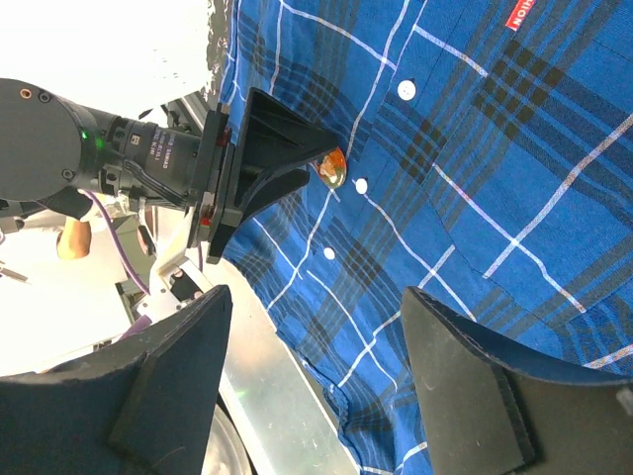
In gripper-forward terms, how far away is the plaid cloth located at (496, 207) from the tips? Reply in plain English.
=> Moving straight along its axis, the tool tip reaches the level of the plaid cloth after 0.081 m.
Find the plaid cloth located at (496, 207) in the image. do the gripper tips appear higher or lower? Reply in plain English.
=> The gripper tips are lower in the image.
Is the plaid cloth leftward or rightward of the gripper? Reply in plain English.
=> To bring the tool in line with the plaid cloth, nudge it right.
